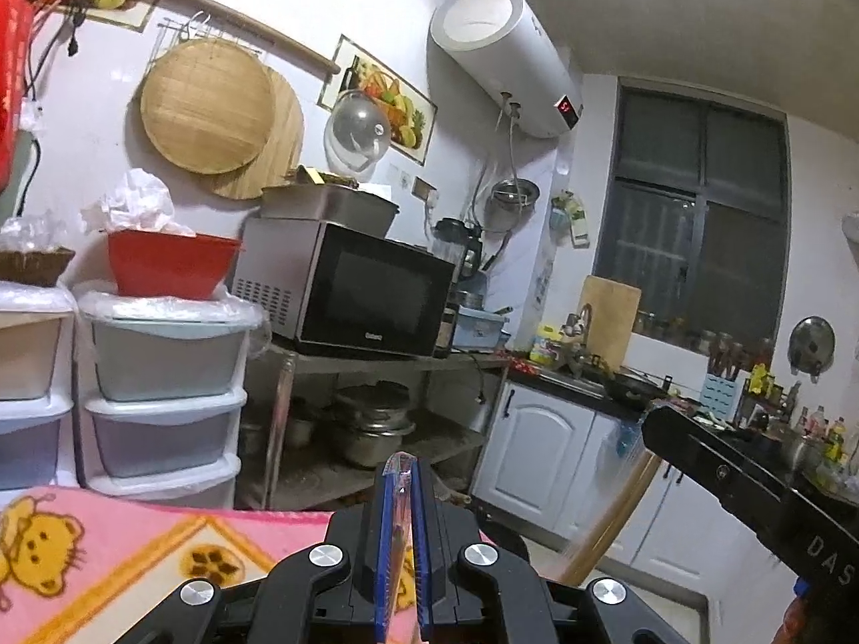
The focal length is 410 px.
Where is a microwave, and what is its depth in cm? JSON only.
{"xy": [334, 287], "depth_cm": 84.7}
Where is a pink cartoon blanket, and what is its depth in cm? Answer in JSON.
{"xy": [79, 564], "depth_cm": 36.8}
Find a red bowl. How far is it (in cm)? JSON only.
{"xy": [149, 263], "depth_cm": 59.3}
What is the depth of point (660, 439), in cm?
13.3
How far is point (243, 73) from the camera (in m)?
0.78
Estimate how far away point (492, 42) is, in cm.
106.7
